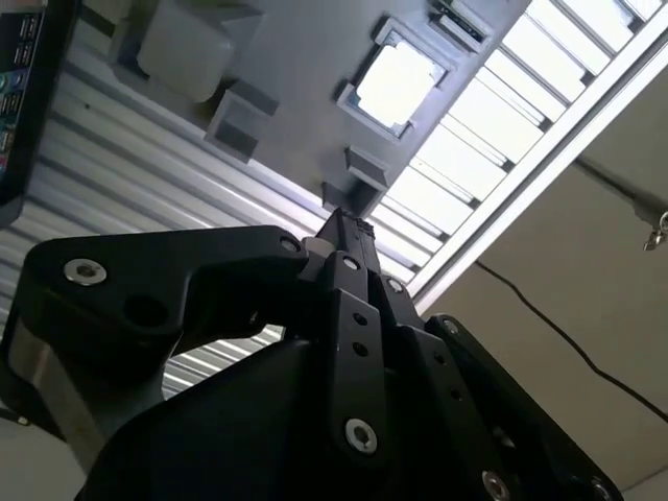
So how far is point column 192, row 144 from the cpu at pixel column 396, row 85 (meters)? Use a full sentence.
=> Measured point to point, point column 192, row 144 and the cpu at pixel column 396, row 85 are 0.160 meters apart.
